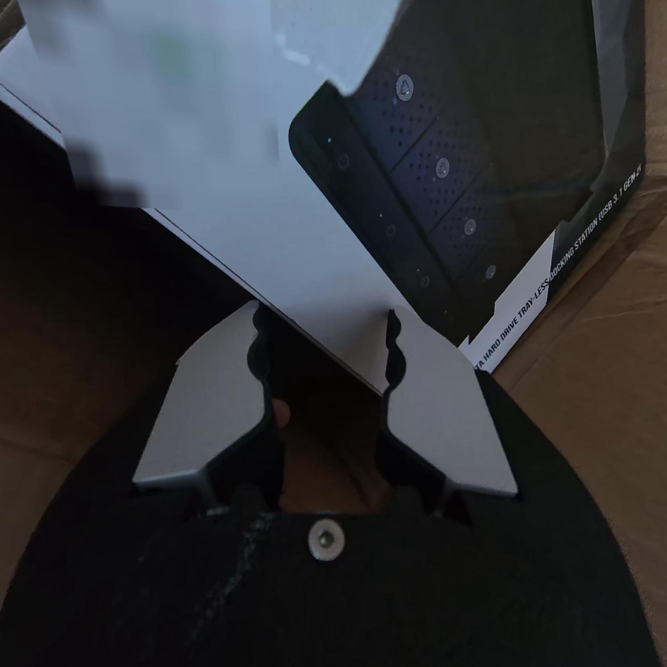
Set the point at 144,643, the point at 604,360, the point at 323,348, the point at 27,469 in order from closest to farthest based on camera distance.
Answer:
the point at 144,643 → the point at 27,469 → the point at 323,348 → the point at 604,360

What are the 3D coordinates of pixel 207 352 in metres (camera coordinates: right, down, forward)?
(-0.039, 0.006, 0.093)

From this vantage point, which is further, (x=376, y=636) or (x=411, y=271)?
(x=411, y=271)

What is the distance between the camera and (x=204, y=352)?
0.306ft

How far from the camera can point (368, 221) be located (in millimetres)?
125

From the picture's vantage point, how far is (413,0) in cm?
10.3

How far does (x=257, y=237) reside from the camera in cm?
10.7

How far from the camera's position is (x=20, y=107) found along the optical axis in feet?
0.238

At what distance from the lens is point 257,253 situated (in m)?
0.109

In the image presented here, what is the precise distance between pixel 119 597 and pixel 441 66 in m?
0.173

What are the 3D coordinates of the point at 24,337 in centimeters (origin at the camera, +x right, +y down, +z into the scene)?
(-10.5, 0.1, 10.1)

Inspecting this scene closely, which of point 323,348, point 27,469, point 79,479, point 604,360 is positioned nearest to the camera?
point 79,479

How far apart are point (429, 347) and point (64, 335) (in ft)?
0.439

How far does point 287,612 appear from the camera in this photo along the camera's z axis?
41 mm

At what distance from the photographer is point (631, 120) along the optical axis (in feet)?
0.609

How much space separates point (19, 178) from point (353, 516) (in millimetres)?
185

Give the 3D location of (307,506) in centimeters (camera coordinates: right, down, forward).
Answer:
(-1.6, 10.5, 18.4)

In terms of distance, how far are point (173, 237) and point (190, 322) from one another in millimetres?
48

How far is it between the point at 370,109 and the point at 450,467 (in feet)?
0.389

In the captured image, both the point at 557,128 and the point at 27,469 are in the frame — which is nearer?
the point at 27,469

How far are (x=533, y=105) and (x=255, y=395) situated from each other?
18.1cm

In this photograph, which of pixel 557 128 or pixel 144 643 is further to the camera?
pixel 557 128

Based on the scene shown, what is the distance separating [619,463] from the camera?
0.506 feet
